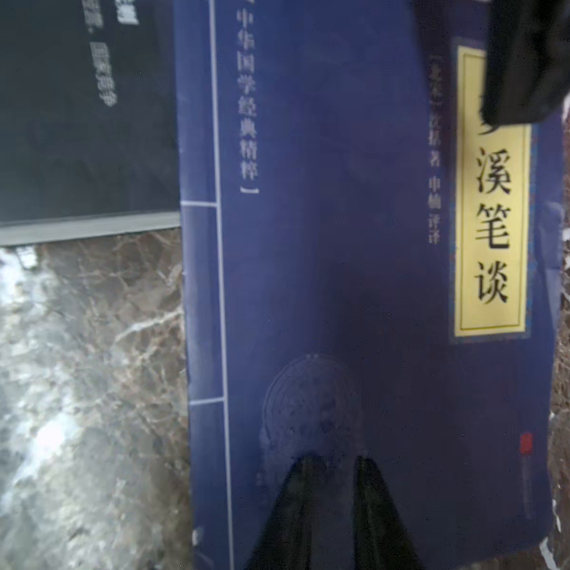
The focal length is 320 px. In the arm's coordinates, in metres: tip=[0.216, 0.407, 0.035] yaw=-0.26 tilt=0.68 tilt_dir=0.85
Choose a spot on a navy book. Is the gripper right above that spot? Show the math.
Navy book: at (348, 246)
Where the gripper would land: (324, 475)
Gap right in the image ≈ 0.004 m
Gap up in the image ≈ 0.064 m
Image right, in the arm's axes = (cos(yaw), sin(yaw)) = (cos(-0.26), sin(-0.26)) = (0.966, -0.257)
Image up, in the arm's axes = (-sin(yaw), cos(yaw)) = (0.257, 0.966)
Move = gap right × image right + gap up × image up = 0.004 × (0.966, -0.257) + 0.064 × (0.257, 0.966) = (0.020, 0.061) m
New position = tip + move = (0.216, 0.407) + (0.020, 0.061) = (0.236, 0.468) m
Distance to move = √(0.020² + 0.061²) = 0.064 m
Lined up (within 0.02 m)? 0.064 ≥ 0.02, so no
